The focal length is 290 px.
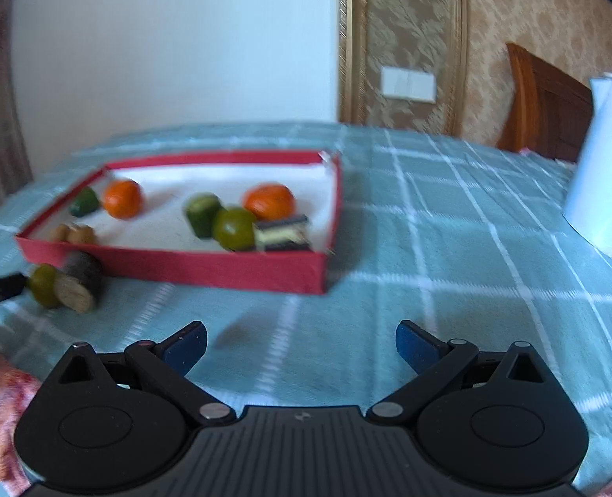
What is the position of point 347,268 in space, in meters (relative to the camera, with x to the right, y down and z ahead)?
(0.029, 0.014, 0.206)

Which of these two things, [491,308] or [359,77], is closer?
[491,308]

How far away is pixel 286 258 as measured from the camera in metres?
0.165

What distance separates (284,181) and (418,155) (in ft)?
0.788

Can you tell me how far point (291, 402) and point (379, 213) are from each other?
19.6cm

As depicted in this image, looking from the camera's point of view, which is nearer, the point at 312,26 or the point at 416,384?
the point at 416,384

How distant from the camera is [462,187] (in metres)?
0.333

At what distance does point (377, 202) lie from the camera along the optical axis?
0.289 metres

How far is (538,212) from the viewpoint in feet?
0.954

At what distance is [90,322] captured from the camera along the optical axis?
0.513 feet

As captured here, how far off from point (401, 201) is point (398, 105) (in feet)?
2.033

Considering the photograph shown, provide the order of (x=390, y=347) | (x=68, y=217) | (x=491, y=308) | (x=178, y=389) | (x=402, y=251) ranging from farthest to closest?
(x=68, y=217) > (x=402, y=251) > (x=491, y=308) > (x=390, y=347) > (x=178, y=389)

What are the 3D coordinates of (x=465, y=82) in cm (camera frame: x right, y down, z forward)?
(52.5, -54.7, 74.6)

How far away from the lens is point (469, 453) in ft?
0.125

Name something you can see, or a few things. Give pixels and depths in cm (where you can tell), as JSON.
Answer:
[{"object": "tray", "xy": [210, 267], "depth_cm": 17.4}, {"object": "white kettle", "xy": [596, 161]}]

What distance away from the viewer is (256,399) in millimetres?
125

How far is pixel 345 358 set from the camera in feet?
0.478

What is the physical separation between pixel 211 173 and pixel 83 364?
291 mm
